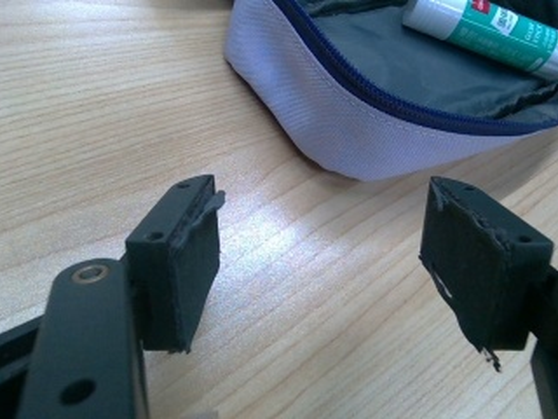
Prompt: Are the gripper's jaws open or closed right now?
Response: Open, with a wide gap

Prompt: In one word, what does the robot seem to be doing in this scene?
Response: Packing

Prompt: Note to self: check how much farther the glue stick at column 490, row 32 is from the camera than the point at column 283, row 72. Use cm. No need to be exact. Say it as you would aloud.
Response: Six centimetres

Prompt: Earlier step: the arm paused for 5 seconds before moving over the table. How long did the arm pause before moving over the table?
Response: 5 seconds

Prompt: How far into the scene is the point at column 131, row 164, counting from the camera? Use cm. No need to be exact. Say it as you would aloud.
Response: Fourteen centimetres

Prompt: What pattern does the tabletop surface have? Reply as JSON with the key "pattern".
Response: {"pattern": "wood grain"}

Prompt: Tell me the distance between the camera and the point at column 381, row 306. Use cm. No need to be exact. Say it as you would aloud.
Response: Thirteen centimetres

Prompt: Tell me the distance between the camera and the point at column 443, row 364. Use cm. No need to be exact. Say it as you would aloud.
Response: Thirteen centimetres

